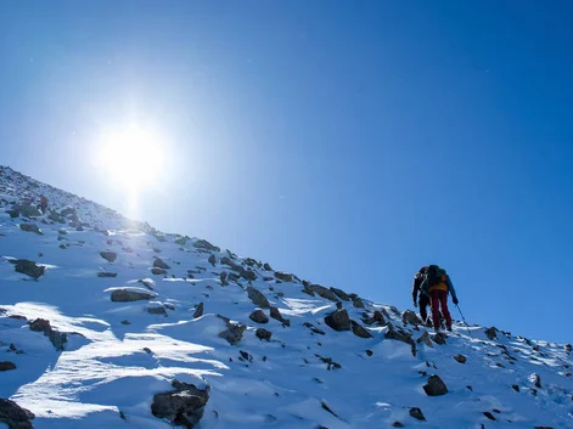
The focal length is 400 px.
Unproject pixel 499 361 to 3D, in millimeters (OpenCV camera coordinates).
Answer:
(5340, 3693, 9630)

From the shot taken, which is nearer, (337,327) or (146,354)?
(146,354)

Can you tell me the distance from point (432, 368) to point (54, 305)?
798 centimetres

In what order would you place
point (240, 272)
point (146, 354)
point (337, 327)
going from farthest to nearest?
point (240, 272)
point (337, 327)
point (146, 354)

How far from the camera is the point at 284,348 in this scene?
8.21 meters

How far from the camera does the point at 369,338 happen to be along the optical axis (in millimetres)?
9654

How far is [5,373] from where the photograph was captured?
489 centimetres

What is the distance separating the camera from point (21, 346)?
5.74 metres

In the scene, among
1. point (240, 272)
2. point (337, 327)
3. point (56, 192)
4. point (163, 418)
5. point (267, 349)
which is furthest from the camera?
point (56, 192)

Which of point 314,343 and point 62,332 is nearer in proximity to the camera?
point 62,332

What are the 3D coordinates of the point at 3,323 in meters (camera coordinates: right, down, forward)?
(-4.39, 1.71, 6.39)

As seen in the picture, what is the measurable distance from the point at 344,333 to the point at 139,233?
1515 cm

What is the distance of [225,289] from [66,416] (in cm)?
813

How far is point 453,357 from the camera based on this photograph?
30.1 ft

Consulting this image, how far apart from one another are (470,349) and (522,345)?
3.96 m

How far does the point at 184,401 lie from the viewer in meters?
4.68

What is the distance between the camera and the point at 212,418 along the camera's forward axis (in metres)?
4.80

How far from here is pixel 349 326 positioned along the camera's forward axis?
33.3ft

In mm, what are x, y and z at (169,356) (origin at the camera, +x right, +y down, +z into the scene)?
(-1807, 2221, 6258)

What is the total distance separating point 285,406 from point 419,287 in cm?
931

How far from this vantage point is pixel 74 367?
17.5 ft

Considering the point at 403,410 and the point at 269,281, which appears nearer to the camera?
the point at 403,410

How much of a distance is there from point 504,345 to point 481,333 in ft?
4.06
